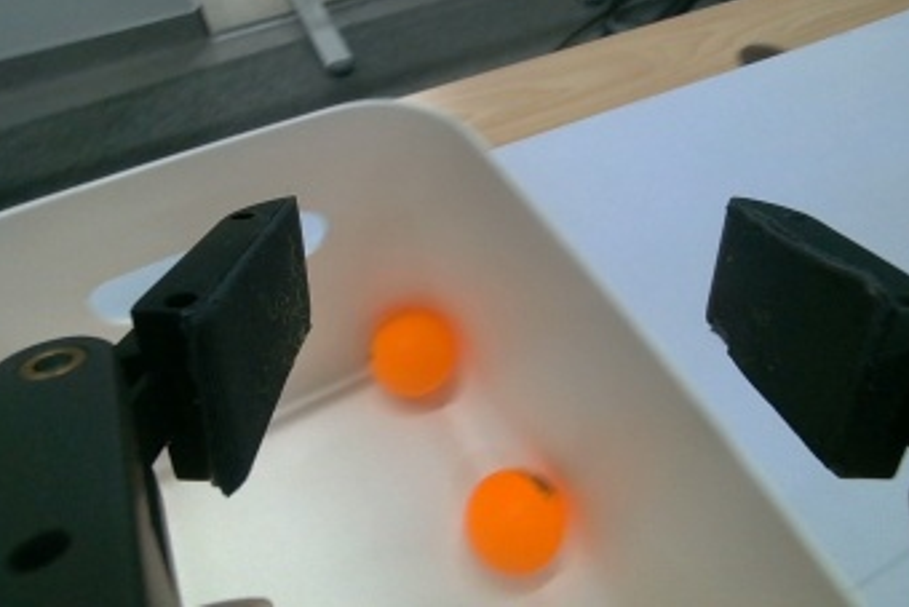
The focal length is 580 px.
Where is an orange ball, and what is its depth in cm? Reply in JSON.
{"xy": [514, 506], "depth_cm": 23.6}
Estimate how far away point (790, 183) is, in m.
0.378
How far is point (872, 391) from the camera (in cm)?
7.7
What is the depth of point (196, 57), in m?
1.563
